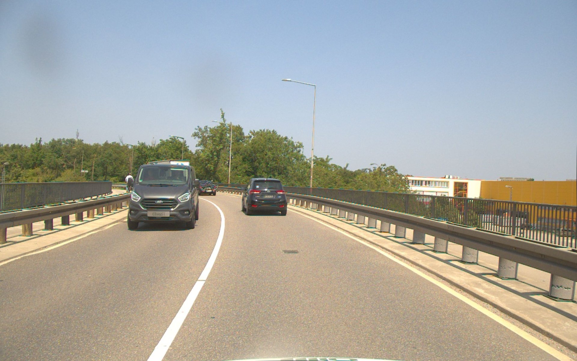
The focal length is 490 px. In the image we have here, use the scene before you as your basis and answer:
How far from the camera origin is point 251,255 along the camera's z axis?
995 cm

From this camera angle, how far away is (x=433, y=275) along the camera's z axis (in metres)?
7.88

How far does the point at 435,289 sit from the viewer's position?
683cm

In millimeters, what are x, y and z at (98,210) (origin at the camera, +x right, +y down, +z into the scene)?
(-7335, 1166, 18281)

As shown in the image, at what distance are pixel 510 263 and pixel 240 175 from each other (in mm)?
57643

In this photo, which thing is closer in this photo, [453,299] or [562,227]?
[453,299]

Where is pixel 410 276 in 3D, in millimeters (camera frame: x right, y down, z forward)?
(1913, 1535, 7926)

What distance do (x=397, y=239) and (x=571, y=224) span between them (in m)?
3.75

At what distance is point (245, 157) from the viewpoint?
230 feet

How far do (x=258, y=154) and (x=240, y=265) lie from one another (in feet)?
184

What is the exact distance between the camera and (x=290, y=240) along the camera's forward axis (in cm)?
1246

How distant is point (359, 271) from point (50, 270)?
17.5ft

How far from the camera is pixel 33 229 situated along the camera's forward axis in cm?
1184

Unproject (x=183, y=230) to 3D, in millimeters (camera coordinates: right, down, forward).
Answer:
(-3338, 1534, 14710)

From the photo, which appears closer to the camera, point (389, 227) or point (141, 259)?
point (141, 259)

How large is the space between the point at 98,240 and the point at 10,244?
7.37ft

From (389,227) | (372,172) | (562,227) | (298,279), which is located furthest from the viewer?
(372,172)

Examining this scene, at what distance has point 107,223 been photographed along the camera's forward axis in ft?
52.5

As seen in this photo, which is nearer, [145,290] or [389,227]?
[145,290]

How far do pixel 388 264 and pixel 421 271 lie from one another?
728mm

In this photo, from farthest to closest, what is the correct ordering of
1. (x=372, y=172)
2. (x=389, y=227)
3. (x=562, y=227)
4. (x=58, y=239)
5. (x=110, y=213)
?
1. (x=372, y=172)
2. (x=110, y=213)
3. (x=389, y=227)
4. (x=58, y=239)
5. (x=562, y=227)

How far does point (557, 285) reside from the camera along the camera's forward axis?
19.9ft

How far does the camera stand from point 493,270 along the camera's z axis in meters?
7.85
